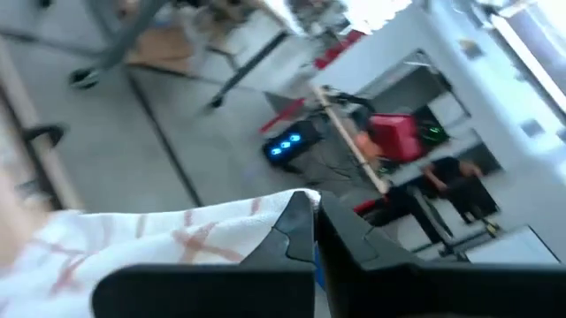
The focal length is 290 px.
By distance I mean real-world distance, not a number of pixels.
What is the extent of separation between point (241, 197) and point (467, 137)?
9.279 feet

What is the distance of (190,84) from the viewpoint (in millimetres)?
2514

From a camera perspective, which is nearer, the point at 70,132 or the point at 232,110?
the point at 70,132

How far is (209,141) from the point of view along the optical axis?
7.536ft

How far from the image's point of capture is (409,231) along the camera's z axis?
3663 mm

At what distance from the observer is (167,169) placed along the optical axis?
5.881ft

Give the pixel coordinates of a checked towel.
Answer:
[151, 243]

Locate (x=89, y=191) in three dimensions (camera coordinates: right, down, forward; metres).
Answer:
(-0.893, 0.159, 1.328)

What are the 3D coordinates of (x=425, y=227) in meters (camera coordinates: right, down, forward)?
(1.580, 0.771, 3.127)

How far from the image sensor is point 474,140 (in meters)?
3.404

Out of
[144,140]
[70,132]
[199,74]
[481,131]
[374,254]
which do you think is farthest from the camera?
[481,131]

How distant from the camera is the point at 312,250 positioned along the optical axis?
64 mm

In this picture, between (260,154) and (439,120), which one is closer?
(260,154)

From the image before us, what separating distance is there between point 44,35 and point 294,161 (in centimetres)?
237.2

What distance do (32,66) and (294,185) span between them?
7.506 ft

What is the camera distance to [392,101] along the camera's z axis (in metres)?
3.657

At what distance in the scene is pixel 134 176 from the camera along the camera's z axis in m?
1.575

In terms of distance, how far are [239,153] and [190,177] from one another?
0.701 metres
